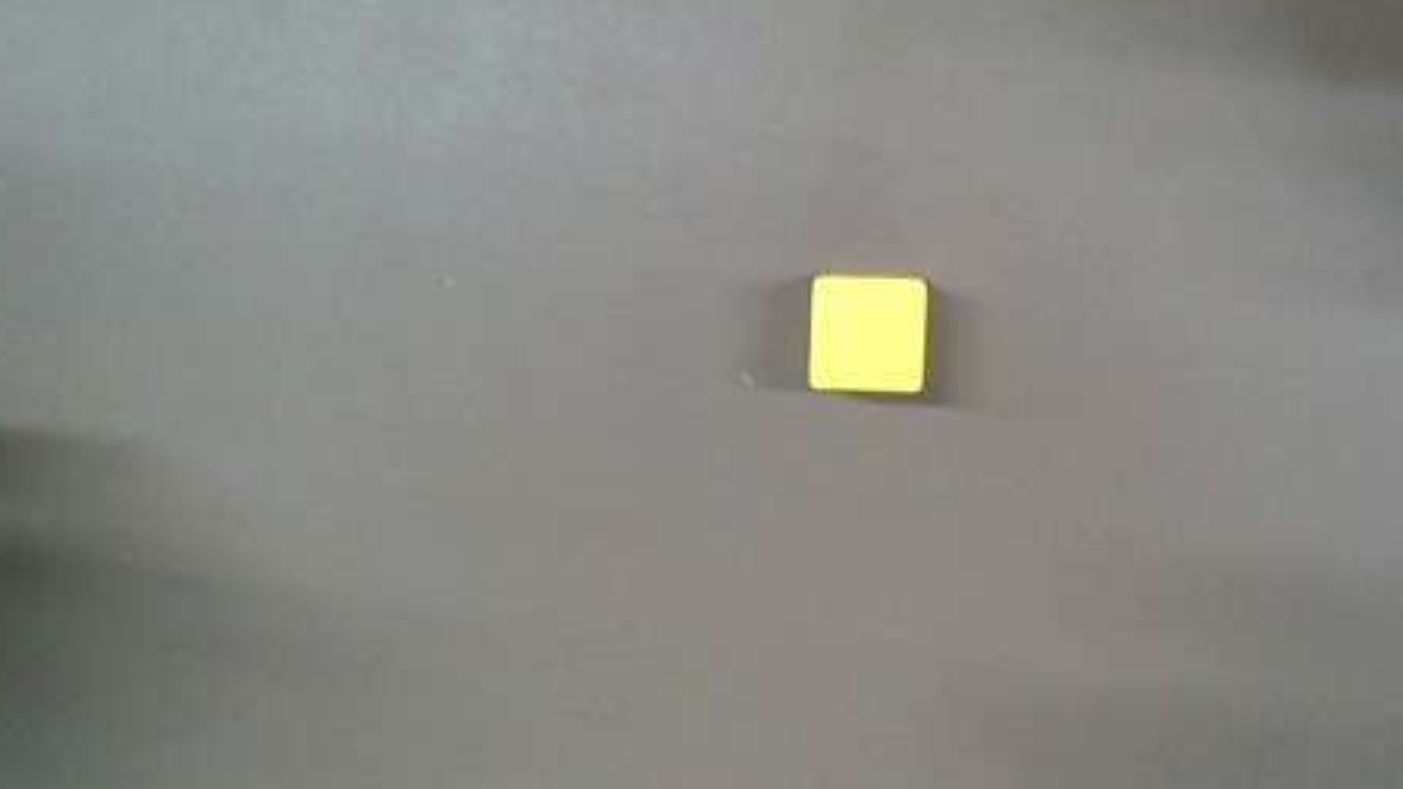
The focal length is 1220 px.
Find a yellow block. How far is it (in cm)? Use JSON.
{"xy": [869, 317], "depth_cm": 52.7}
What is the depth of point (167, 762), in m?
0.622
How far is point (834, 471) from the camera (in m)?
0.589
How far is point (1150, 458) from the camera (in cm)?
58.3
